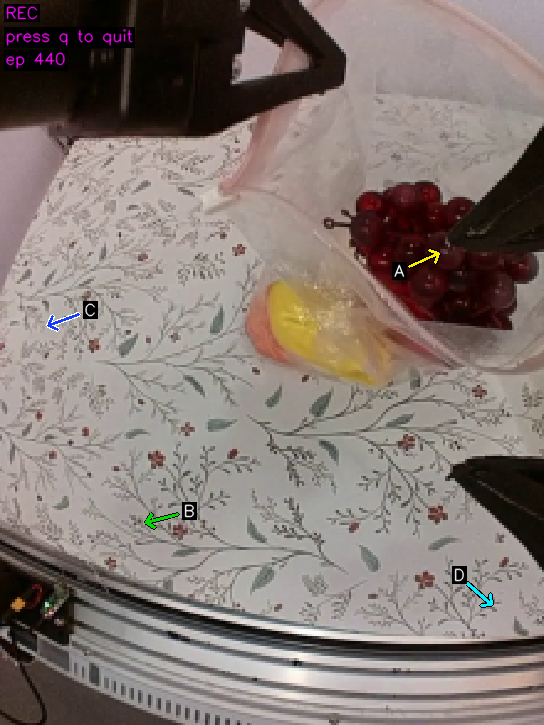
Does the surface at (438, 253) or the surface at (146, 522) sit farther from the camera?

the surface at (146, 522)

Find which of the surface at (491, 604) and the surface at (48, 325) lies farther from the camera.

the surface at (48, 325)

